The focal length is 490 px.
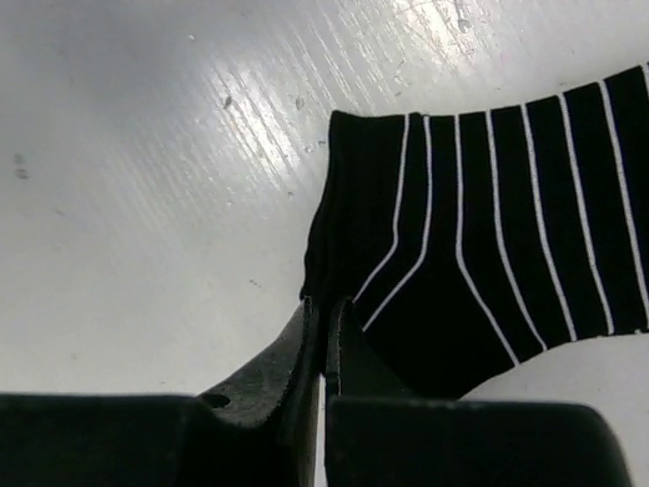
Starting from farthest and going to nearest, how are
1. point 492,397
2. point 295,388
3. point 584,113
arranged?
point 492,397, point 584,113, point 295,388

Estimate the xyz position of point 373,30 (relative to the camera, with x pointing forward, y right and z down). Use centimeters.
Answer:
(14.7, 1.5, -6.4)

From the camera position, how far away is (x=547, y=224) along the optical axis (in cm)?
14.4

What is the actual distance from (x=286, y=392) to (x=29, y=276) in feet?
0.519

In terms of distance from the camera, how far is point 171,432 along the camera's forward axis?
0.107 feet

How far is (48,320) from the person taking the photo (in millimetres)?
196

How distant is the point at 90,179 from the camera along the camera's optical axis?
0.585ft

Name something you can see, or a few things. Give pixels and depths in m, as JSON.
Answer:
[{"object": "table", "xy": [122, 139], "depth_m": 0.172}, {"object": "black striped sock", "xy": [536, 240], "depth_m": 0.145}]

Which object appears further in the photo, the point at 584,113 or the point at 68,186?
the point at 68,186

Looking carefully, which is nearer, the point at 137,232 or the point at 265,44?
the point at 265,44

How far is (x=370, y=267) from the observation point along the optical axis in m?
0.155

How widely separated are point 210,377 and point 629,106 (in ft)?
0.544

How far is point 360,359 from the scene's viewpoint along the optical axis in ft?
0.314

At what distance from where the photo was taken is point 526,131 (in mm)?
142

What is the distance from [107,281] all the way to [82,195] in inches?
1.29

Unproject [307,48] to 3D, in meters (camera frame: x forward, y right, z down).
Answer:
(0.152, -0.005, -0.060)

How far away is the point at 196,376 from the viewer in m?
0.187

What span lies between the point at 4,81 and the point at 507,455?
0.205 metres
